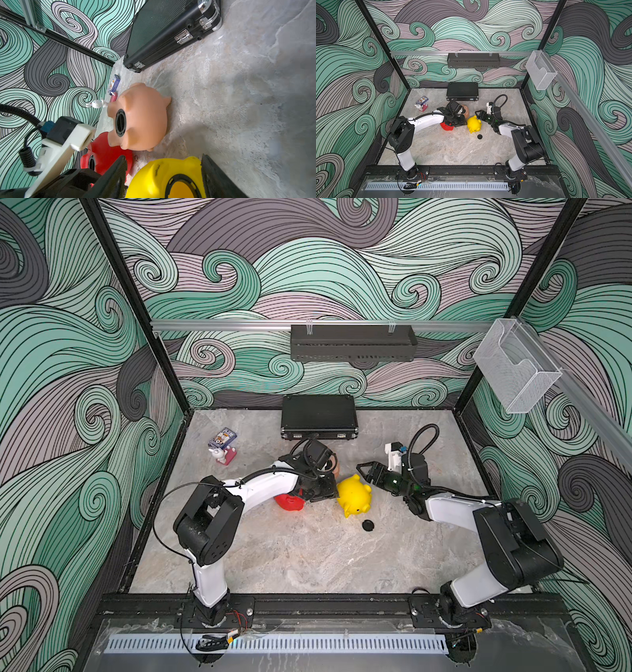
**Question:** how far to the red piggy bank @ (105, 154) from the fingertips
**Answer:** approximately 202 millimetres

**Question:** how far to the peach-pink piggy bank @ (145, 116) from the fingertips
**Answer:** approximately 87 millimetres

